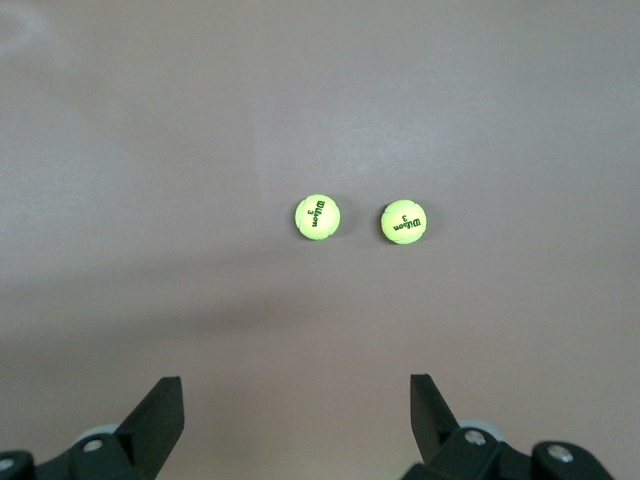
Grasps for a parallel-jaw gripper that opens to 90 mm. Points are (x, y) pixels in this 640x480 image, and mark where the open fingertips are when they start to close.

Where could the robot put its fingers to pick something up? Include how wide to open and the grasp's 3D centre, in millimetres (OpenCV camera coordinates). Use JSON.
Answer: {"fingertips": [[391, 247], [412, 194]], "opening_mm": 87, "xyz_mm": [124, -32, 602]}

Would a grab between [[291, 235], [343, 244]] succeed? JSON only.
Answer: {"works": false, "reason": "slips"}

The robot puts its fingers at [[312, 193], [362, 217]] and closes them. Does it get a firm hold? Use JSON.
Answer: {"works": false, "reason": "slips"}

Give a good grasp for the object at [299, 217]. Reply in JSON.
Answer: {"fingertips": [[289, 220], [344, 213]]}

